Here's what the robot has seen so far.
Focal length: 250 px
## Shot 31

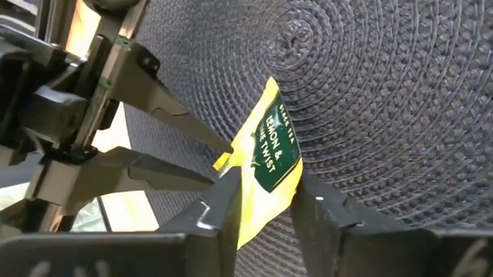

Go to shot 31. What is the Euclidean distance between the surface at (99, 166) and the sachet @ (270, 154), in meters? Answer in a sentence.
A straight line from the surface at (99, 166) to the sachet @ (270, 154) would be 0.090 m long.

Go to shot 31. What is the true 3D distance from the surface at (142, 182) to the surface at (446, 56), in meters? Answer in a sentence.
Measured point to point, the surface at (142, 182) and the surface at (446, 56) are 0.151 m apart.

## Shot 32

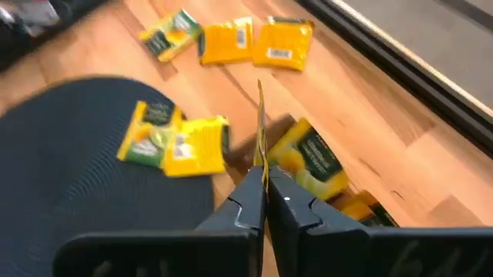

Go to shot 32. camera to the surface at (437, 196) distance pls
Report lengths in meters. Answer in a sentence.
The image puts the surface at (437, 196) at a depth of 0.232 m.

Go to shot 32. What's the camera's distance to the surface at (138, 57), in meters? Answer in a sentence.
The range from the camera to the surface at (138, 57) is 0.352 m.

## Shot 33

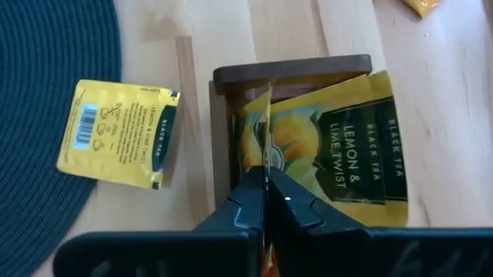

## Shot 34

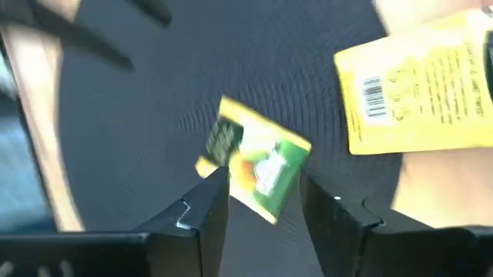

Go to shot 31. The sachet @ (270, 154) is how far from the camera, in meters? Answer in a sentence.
The image puts the sachet @ (270, 154) at a depth of 0.105 m.

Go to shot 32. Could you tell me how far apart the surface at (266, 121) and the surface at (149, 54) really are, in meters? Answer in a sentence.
A straight line from the surface at (266, 121) to the surface at (149, 54) would be 0.198 m long.

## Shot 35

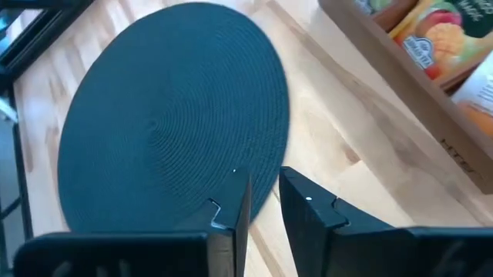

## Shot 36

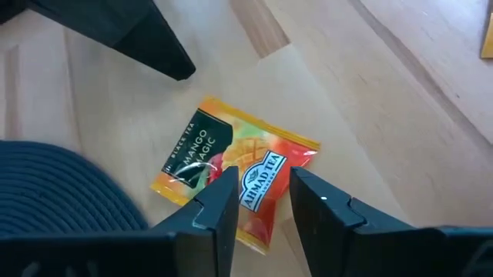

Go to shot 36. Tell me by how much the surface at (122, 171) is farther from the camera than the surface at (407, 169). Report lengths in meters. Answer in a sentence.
The extra depth of the surface at (122, 171) over the surface at (407, 169) is 0.042 m.

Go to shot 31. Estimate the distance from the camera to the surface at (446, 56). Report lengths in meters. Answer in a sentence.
The surface at (446, 56) appears at a camera distance of 0.084 m.

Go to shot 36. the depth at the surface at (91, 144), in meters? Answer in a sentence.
Along the camera's viewing axis, the surface at (91, 144) is 0.166 m out.

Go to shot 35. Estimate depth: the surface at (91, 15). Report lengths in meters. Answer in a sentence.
From where the picture was taken, the surface at (91, 15) is about 0.476 m away.

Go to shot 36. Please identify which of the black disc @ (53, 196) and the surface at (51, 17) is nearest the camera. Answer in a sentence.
The nearer to the camera, of the black disc @ (53, 196) and the surface at (51, 17), is the surface at (51, 17).

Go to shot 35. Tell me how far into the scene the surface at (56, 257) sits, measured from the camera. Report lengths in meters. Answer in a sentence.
The camera is separated from the surface at (56, 257) by 0.033 m.

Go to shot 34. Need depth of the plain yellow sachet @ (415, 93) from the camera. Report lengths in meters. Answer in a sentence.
The plain yellow sachet @ (415, 93) has a depth from the camera of 0.130 m.

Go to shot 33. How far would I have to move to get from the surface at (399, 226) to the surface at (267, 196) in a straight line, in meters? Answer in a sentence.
The distance of the surface at (399, 226) from the surface at (267, 196) is about 0.058 m.

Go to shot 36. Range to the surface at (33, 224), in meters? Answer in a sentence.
From the lens, the surface at (33, 224) is about 0.156 m away.

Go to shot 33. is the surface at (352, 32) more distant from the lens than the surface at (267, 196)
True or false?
true

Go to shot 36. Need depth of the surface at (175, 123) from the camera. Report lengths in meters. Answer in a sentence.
The distance from the camera to the surface at (175, 123) comes out to 0.152 m.

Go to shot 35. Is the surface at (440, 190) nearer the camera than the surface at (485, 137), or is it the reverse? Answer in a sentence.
Between the surface at (440, 190) and the surface at (485, 137), the lens is nearest to the surface at (485, 137).

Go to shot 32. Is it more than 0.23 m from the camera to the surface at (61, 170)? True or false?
true

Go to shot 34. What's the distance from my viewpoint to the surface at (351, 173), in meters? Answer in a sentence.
The surface at (351, 173) is at a depth of 0.157 m.

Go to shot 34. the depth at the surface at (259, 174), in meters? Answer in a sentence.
The surface at (259, 174) has a depth from the camera of 0.185 m.

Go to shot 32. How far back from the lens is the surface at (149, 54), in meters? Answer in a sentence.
The distance from the camera to the surface at (149, 54) comes out to 0.351 m.

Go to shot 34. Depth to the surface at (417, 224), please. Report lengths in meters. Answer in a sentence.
The estimated depth of the surface at (417, 224) from the camera is 0.062 m.

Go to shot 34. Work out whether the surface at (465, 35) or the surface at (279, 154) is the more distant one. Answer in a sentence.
Of the surface at (465, 35) and the surface at (279, 154), the camera is farther from the surface at (279, 154).

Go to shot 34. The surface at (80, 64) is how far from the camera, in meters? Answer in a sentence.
The image puts the surface at (80, 64) at a depth of 0.292 m.

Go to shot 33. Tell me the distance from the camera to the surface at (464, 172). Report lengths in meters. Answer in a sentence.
The camera depth at the surface at (464, 172) is 0.159 m.

